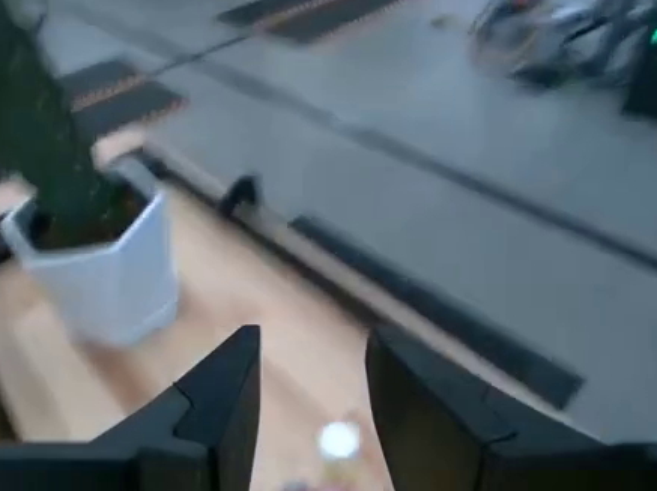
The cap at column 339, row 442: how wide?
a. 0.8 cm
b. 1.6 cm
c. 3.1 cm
c.
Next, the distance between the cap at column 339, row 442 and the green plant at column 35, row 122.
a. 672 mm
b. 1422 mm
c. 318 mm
c.
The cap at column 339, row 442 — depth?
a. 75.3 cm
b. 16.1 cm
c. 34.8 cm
c.
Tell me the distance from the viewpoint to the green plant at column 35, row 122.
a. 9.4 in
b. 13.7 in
b.
